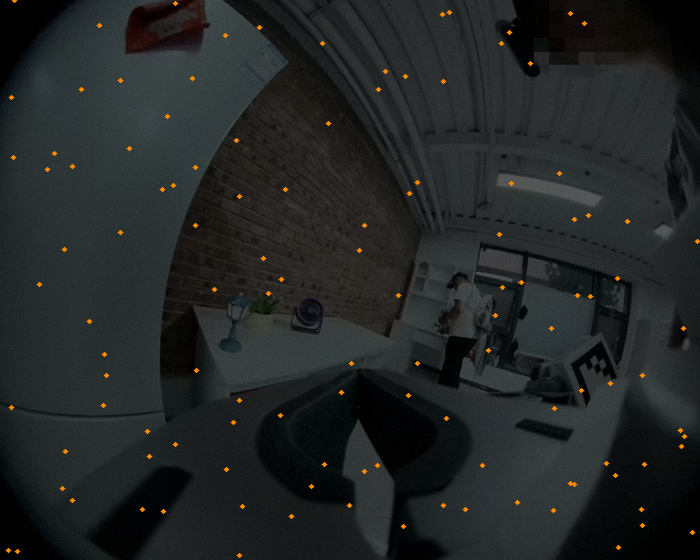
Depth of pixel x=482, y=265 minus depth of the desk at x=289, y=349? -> 6.8 feet
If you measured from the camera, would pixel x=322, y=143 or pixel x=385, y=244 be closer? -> pixel x=322, y=143
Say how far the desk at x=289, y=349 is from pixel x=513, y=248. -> 12.2 feet
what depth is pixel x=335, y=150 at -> 3.9 feet
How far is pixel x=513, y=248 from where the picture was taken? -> 8.1 feet
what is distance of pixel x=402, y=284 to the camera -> 9.6 feet
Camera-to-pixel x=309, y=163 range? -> 3.4 feet
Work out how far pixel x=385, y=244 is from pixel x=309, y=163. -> 4.4 feet
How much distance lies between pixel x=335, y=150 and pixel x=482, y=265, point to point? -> 9.9 feet
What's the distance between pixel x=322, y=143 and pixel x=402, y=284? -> 7.8 feet
